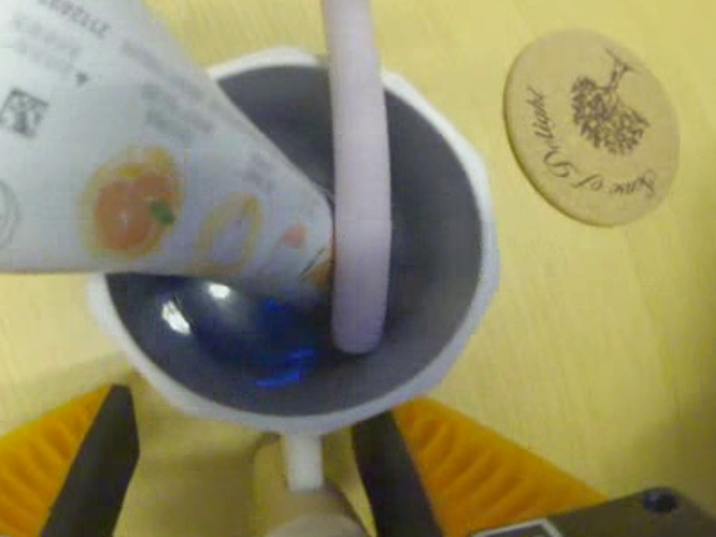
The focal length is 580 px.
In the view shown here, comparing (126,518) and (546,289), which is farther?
(546,289)

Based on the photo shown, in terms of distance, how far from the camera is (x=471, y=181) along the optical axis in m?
0.12

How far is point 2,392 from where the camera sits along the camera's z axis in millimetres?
188

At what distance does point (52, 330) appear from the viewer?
19.4 cm

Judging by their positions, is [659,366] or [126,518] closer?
[126,518]

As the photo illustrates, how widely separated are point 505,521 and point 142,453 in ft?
0.51

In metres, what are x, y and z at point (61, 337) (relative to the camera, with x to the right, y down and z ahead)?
(-0.110, 0.034, 0.194)

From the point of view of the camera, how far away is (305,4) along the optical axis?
8.54 inches

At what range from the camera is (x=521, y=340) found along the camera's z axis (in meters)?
0.23

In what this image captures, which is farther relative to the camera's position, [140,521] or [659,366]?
[659,366]

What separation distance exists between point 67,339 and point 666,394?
0.891 ft

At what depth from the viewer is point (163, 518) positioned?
0.658ft

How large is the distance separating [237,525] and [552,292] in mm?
166

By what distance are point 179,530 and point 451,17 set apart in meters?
0.28

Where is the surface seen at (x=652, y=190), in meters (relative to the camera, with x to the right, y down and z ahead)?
(0.141, -0.033, 0.242)

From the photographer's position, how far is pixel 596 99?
0.24 meters

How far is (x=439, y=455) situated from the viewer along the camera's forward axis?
12.1 cm
